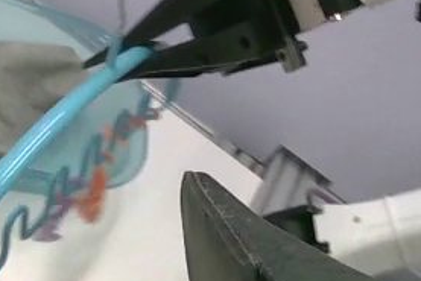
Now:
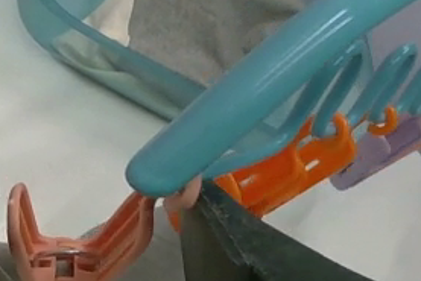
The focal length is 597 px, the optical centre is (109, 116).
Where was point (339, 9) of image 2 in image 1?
moved
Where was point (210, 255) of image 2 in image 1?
on the gripper
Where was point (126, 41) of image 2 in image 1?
out of view
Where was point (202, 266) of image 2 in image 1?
on the gripper
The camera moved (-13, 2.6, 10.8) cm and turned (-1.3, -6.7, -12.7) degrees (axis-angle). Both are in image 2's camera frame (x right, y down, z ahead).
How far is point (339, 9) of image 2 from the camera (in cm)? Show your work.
In image 1: it moved, so can't triangulate
Depth by eye ~ 10.9 cm
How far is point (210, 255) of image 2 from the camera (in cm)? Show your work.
In image 1: it moves with the camera, so can't triangulate
Depth by eye ~ 10.1 cm
